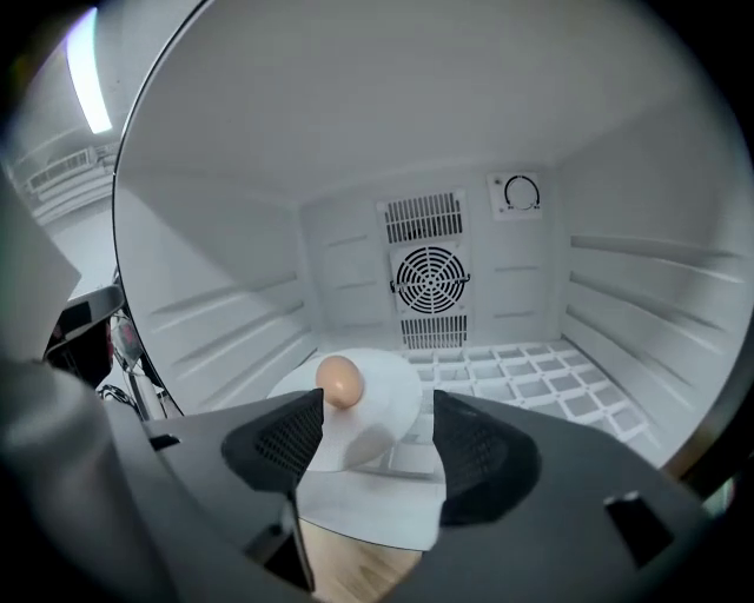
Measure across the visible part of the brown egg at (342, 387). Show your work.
Real size ≈ 4.7 cm
Endpoints: (326, 358), (353, 405)
Apparent size = √((353 − 326)² + (405 − 358)²) = 54 px
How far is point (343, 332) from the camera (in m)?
0.265
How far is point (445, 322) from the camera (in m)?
0.220
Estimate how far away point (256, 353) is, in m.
0.163
